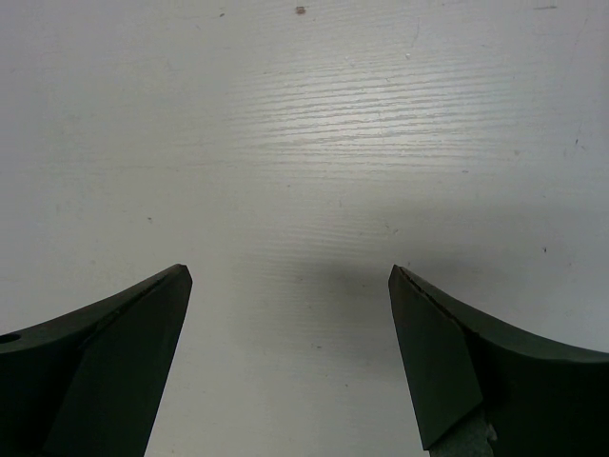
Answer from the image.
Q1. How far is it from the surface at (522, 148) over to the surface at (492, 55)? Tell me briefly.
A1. They're about 2.3 inches apart.

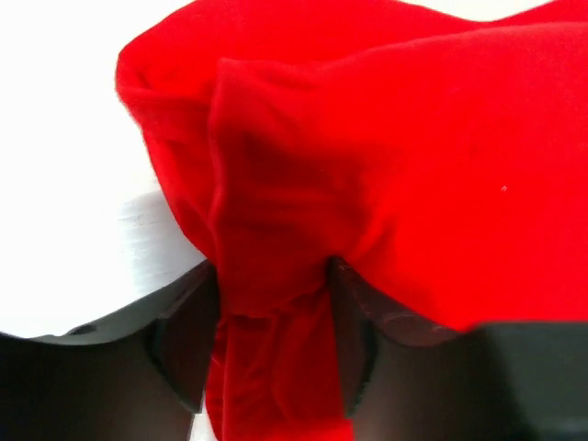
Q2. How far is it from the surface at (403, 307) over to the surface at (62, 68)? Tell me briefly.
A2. They're about 5.1 inches apart.

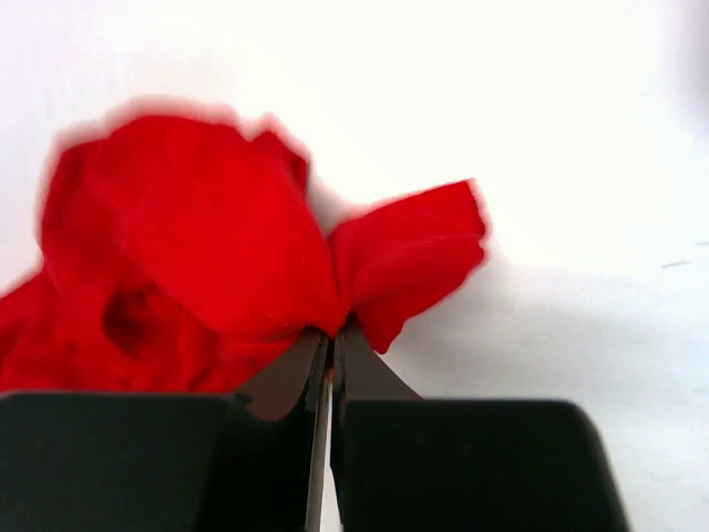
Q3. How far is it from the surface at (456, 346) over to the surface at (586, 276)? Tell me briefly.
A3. They're about 3.4 inches apart.

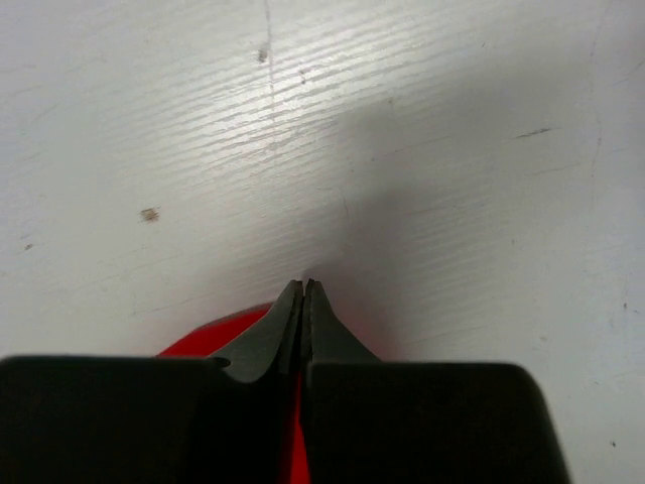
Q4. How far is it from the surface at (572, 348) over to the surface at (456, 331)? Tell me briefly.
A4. They're about 1.9 inches apart.

